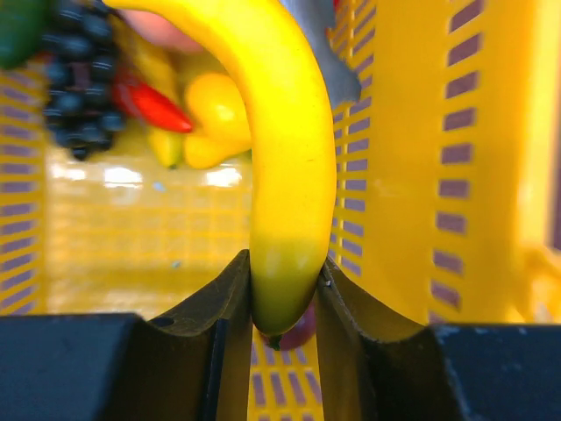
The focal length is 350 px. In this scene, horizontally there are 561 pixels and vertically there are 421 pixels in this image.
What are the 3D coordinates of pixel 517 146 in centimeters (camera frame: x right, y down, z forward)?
(8.7, -2.6, 12.9)

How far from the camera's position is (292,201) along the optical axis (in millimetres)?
111

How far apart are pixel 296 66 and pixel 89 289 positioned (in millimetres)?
308

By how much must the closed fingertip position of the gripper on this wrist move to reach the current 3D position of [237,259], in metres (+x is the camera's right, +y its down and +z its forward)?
(-0.018, -0.001, -0.017)

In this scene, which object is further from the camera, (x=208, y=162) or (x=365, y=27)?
(x=208, y=162)

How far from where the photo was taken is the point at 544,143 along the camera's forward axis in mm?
126

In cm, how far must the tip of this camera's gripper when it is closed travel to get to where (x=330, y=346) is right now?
7.0

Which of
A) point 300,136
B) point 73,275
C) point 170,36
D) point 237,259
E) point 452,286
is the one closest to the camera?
point 300,136

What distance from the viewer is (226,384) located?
0.231 ft

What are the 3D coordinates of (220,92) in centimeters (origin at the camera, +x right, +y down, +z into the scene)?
(-5.2, -9.5, 26.4)

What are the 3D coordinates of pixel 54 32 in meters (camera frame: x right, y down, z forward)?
(-0.157, -0.124, 0.230)

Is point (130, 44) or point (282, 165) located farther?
point (130, 44)

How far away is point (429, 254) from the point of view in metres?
0.179

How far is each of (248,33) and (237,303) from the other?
0.077 meters

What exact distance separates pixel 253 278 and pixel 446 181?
10.8cm

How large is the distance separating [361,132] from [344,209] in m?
0.063

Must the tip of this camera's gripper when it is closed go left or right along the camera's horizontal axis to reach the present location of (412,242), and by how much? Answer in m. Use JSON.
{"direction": "right", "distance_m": 0.071}

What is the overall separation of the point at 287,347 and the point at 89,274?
0.194 m

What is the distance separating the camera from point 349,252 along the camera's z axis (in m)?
0.271

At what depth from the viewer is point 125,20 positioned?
23.1 cm

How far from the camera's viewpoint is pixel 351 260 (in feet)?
0.876

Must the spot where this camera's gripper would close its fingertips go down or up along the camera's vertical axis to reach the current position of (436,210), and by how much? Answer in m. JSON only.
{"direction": "up", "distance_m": 0.020}

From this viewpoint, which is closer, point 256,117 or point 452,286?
point 256,117

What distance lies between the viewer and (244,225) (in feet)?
1.108

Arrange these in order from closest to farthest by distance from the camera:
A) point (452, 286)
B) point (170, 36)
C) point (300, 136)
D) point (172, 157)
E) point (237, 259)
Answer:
point (300, 136), point (237, 259), point (452, 286), point (170, 36), point (172, 157)

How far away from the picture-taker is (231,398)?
0.078m

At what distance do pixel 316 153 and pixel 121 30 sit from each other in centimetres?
21.9
